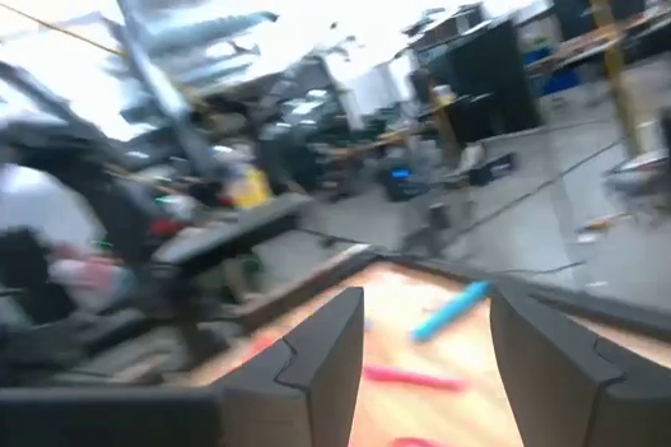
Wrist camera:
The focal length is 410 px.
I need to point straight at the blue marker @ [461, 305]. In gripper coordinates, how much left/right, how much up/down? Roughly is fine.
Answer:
You'd move 3in to the right and 8in down.
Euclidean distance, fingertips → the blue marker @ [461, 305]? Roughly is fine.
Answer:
17in in a straight line.
